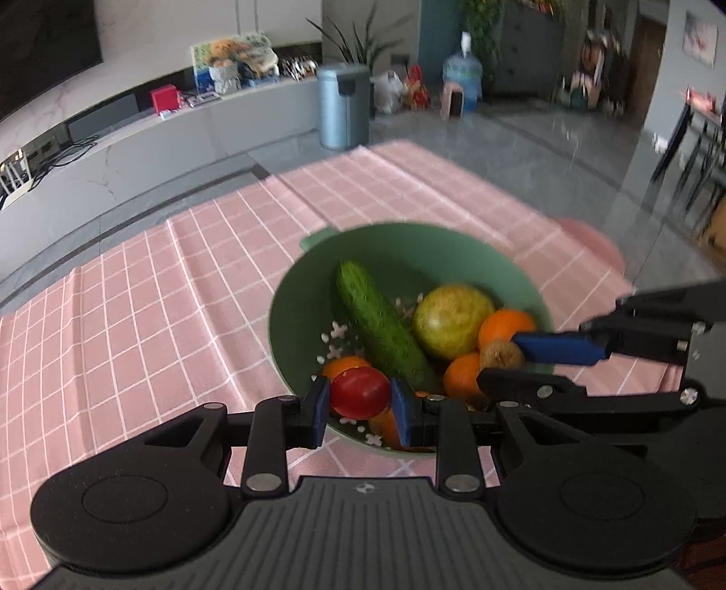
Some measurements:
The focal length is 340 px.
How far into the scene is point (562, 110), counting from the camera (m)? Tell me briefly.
In this image, the depth of point (562, 110) is roughly 2.41 metres.
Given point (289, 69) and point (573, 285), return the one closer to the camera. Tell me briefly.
In the depth comparison of point (289, 69) and point (573, 285), the closer one is point (573, 285).
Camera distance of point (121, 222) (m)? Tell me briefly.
From where the picture was taken, point (121, 222) is about 1.14 metres away.
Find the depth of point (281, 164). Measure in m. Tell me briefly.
Measured from the camera, point (281, 164) is 1.38 metres away.
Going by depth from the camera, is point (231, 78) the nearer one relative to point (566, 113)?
Yes
